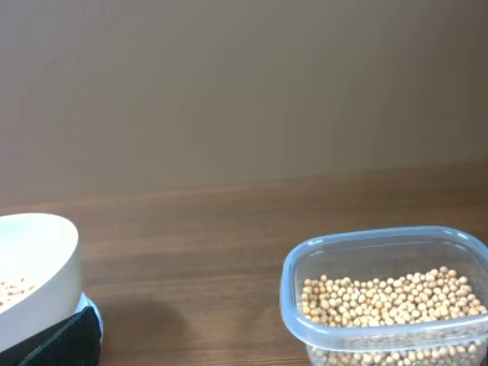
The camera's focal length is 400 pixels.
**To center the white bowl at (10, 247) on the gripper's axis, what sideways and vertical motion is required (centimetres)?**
left by 26.3cm, then down by 13.2cm

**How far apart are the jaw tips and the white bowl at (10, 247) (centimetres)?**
37.7cm

